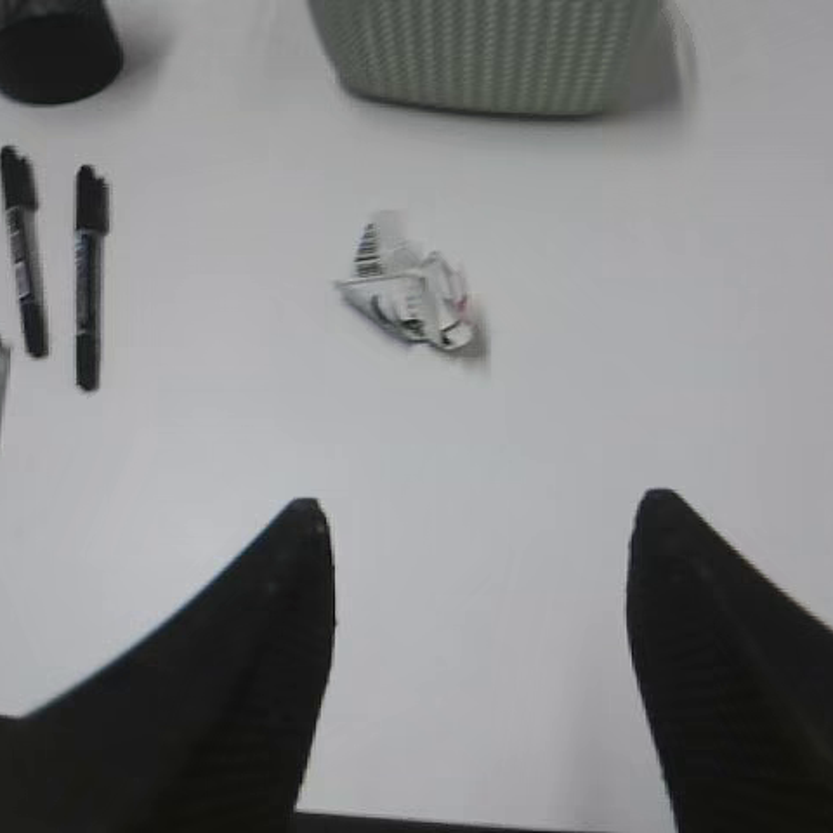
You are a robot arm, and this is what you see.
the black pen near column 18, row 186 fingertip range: 42.3 centimeters
